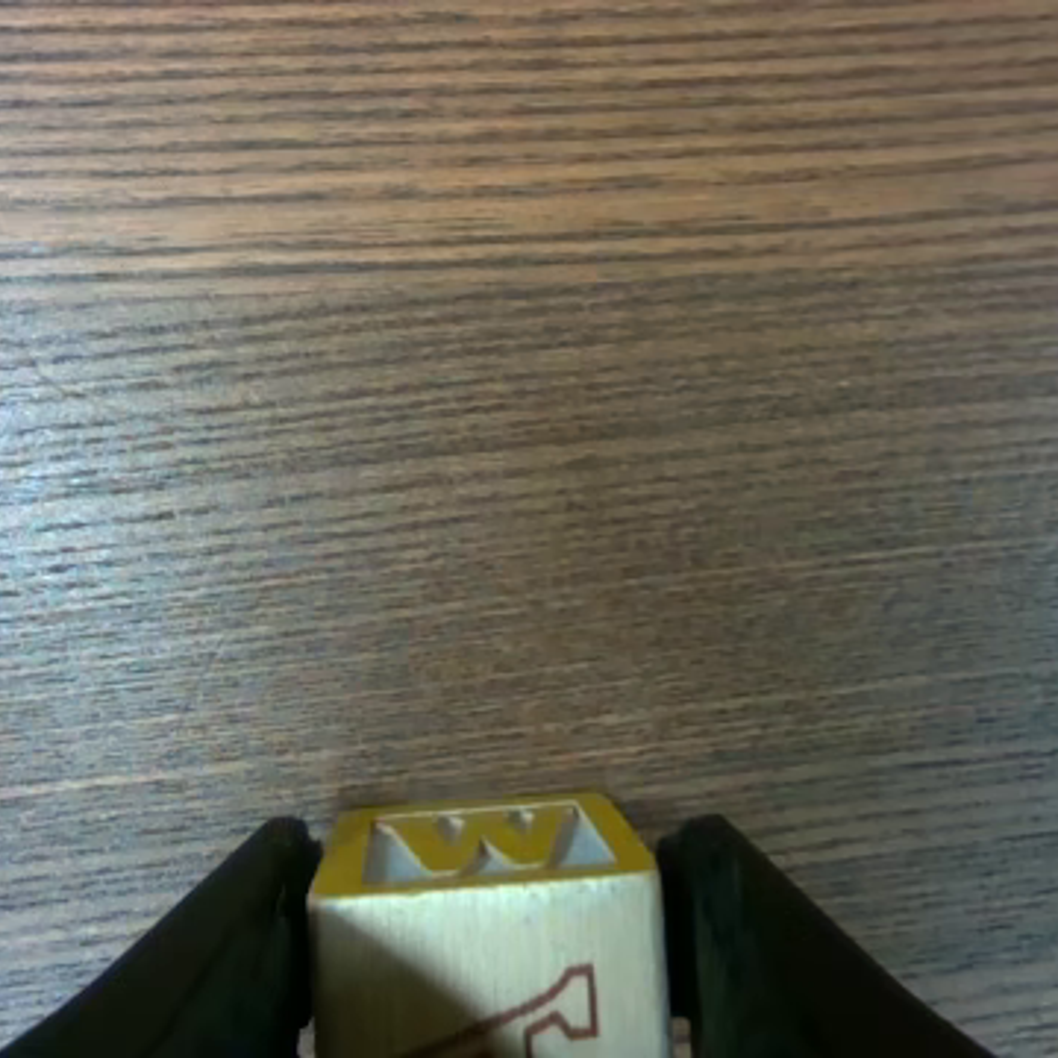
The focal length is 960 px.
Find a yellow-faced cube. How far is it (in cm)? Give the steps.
Pixel: (486, 897)
Edge pixels: (312, 925), (662, 925)
Apparent size = 662 - 312 = 350 px
Actual size ~ 2.9 cm
Depth = focal length * actual size / apparent size = 960 * 2.9 / 350 = 8.0 cm
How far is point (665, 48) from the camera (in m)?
0.114
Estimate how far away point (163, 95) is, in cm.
11.1
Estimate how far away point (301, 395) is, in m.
0.110
